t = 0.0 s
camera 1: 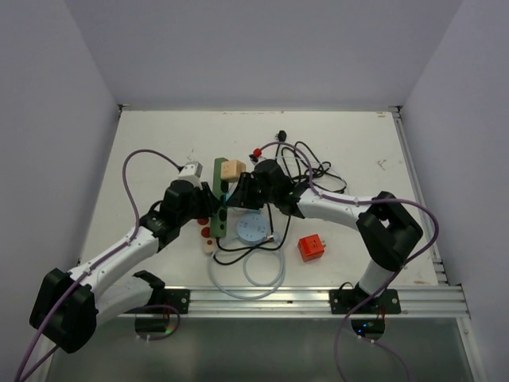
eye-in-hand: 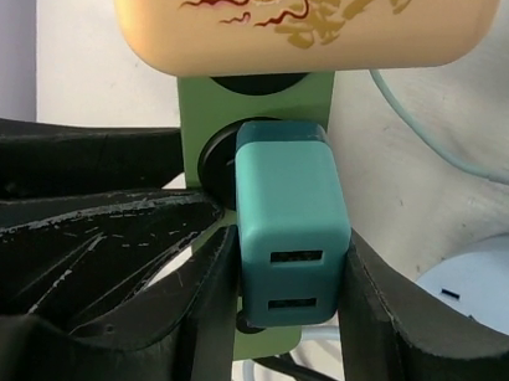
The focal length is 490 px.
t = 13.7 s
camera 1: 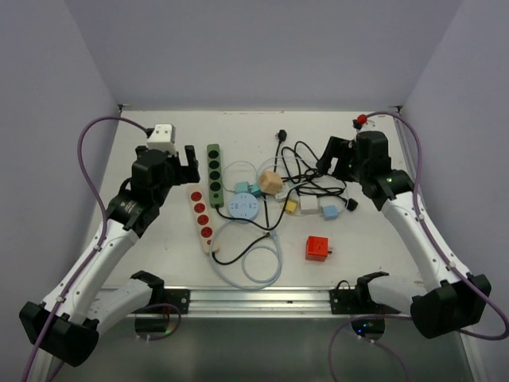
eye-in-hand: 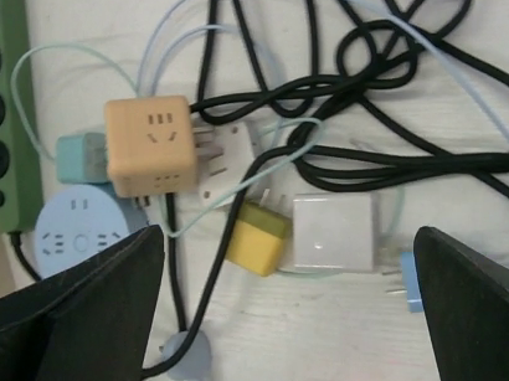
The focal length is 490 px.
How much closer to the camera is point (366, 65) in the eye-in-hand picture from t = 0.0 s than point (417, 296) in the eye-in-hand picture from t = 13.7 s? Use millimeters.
206

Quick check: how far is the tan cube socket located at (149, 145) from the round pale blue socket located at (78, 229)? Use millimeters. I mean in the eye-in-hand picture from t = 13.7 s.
129

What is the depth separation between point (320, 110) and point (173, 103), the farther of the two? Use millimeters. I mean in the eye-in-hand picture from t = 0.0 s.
213

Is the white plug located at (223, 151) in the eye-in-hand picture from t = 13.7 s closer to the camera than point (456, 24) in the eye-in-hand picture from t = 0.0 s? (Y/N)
N.

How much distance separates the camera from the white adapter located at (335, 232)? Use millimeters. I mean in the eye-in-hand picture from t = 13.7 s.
329

